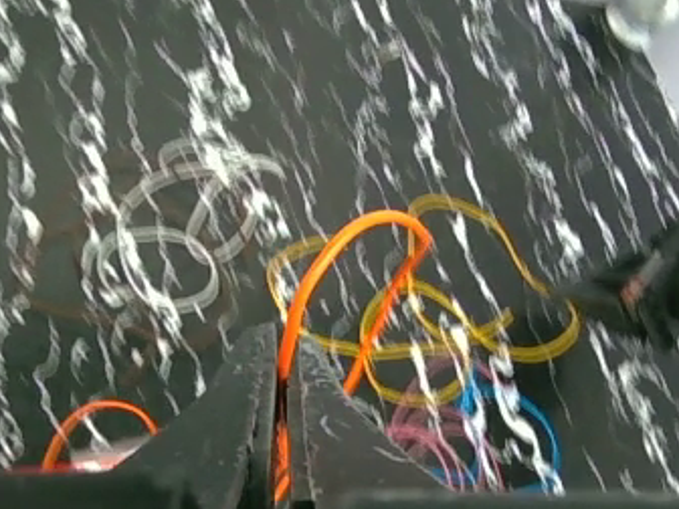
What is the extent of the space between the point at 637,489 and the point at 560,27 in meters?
0.55

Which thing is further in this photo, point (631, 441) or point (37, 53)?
point (631, 441)

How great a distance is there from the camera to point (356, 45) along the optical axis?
0.79 metres

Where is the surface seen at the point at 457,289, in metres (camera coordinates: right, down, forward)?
(0.100, 0.030, 0.682)

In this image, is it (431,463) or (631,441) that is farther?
(631,441)

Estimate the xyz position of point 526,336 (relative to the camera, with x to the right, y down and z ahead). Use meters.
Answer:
(0.160, 0.071, 0.689)

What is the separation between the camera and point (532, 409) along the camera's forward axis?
2.141 feet

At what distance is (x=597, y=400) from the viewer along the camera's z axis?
2.253ft

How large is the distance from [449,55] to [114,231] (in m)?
0.43

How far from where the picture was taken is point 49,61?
0.62 m

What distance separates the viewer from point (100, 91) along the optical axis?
2.062 feet

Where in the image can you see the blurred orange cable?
(360, 227)

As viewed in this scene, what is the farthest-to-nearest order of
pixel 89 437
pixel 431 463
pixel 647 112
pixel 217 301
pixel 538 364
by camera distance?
1. pixel 647 112
2. pixel 538 364
3. pixel 217 301
4. pixel 89 437
5. pixel 431 463

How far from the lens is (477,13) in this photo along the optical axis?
2.946 feet

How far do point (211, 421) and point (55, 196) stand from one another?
0.51 meters

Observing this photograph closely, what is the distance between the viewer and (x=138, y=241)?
57.7cm

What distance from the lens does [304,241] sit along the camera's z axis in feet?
2.10

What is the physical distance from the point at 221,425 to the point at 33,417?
0.44 m
